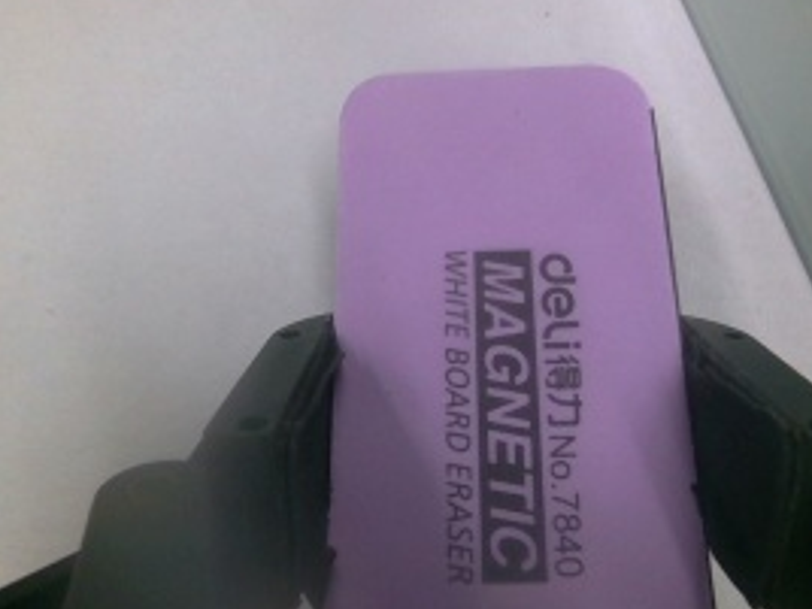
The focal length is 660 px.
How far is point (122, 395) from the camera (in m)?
0.120
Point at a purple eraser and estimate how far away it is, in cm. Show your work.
Pixel: (519, 540)
Edges: (340, 377), (680, 377)
Size in pixels = 680 - 340 = 340 px
True size ≈ 4.3 cm
Depth = focal length × true size / size in pixels = 660 × 4.3 / 340 = 8.3 cm
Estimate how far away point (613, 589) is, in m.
0.075
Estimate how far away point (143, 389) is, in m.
0.120
